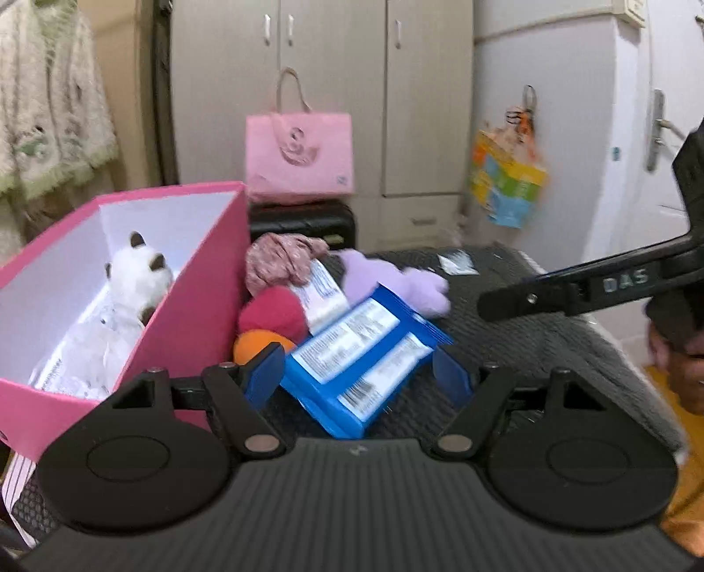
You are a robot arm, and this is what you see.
Measured from the camera, pixel 388,51 is 90.1 centimetres away.
Measured from the camera, pixel 395,286 is 30.2 centimetres away.
Measured from the camera, pixel 170,216 is 32.4 centimetres away.
